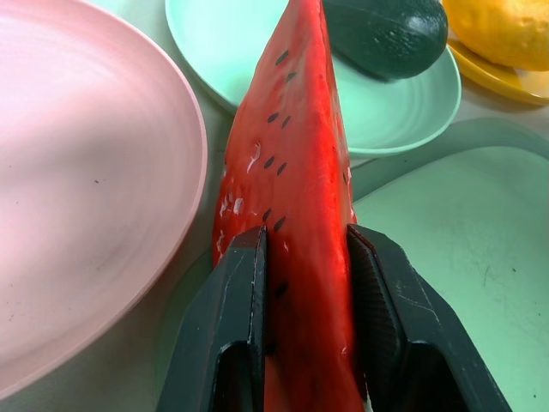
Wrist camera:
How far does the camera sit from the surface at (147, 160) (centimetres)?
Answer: It's roughly 15.7cm from the lens.
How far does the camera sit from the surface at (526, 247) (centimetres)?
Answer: It's roughly 20.2cm from the lens.
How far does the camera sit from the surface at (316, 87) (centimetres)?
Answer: It's roughly 9.1cm from the lens.
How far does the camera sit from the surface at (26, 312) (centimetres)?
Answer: It's roughly 11.8cm from the lens.
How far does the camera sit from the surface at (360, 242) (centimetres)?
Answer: It's roughly 7.9cm from the lens.
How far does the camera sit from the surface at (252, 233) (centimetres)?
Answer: It's roughly 8.8cm from the lens.
